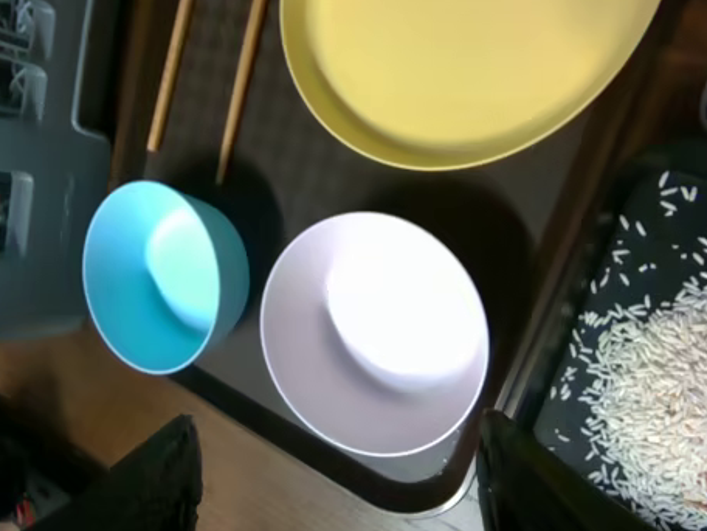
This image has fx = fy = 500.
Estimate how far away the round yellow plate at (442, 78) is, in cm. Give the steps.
True size ≈ 15.6 cm
Edges: (296, 83), (606, 83)
Size in pixels = 606 − 296 = 310 px
Depth = focal length × true size / size in pixels = 500 × 15.6 / 310 = 25.2 cm
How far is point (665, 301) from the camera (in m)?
0.225
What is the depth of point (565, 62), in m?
0.234
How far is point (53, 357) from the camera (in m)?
0.445
